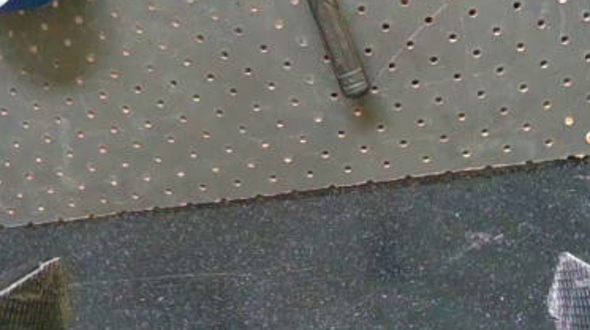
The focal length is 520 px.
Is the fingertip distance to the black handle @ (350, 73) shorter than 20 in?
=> yes
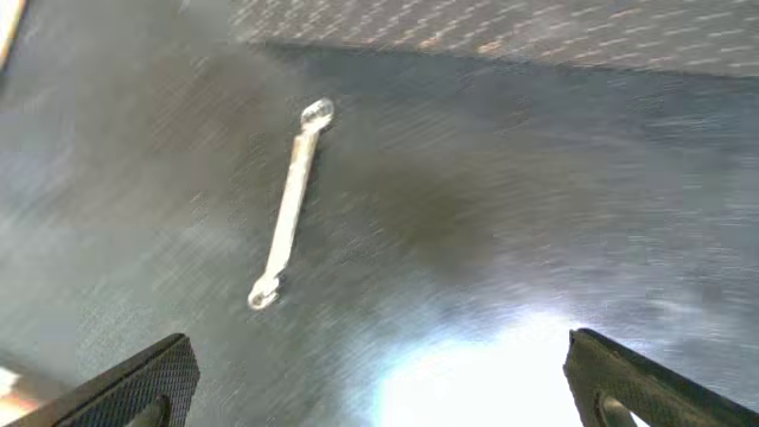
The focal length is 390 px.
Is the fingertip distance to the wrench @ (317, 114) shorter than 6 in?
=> no
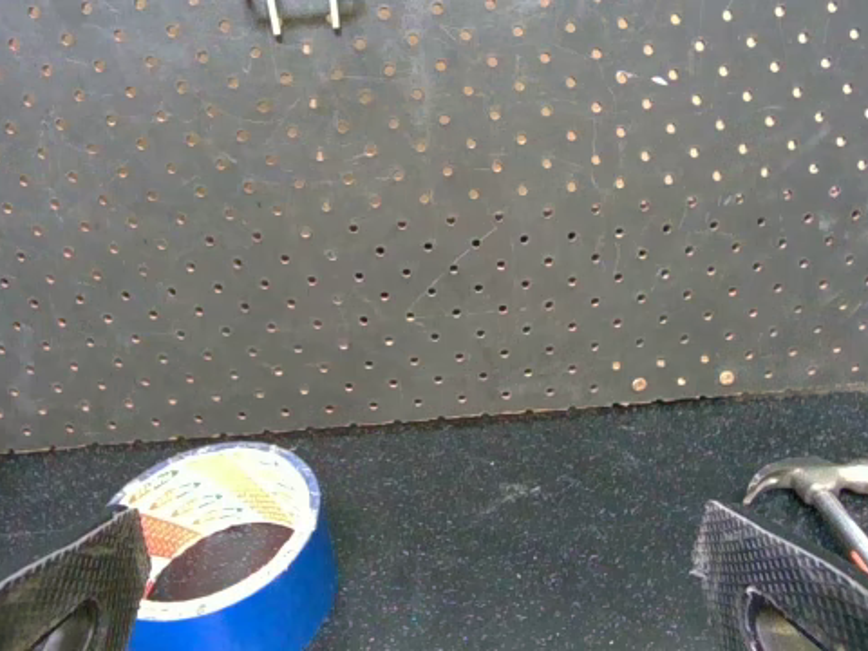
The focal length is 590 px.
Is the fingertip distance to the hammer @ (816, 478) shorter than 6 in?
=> no
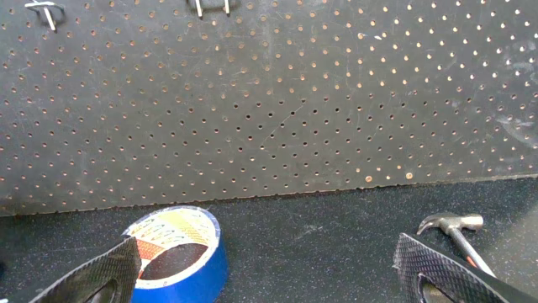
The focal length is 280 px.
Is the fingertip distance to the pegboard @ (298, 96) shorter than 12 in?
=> yes
